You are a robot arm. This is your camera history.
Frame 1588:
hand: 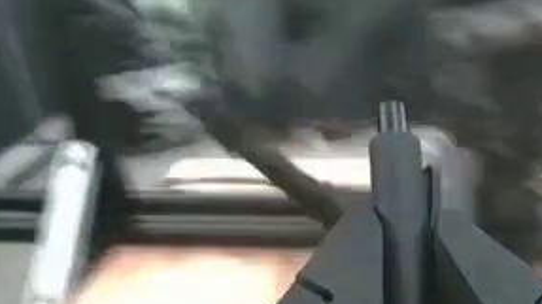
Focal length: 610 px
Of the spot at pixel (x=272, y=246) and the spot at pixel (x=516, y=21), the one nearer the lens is the spot at pixel (x=516, y=21).
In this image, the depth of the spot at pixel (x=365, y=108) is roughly 213 mm.
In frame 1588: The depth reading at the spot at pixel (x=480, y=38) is 215 mm.
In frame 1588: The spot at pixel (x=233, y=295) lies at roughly 517 mm from the camera.
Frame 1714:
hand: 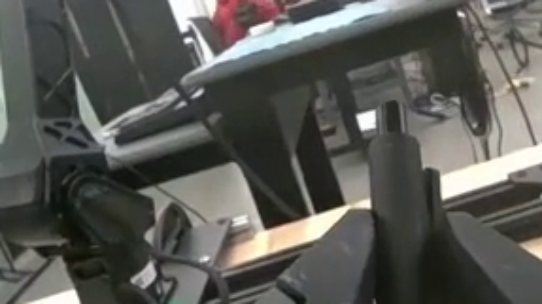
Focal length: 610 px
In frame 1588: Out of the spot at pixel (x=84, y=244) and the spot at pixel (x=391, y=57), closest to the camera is the spot at pixel (x=391, y=57).
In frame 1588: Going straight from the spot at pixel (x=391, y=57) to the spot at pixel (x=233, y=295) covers 347 mm.
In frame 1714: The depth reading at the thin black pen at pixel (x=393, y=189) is 109 mm.
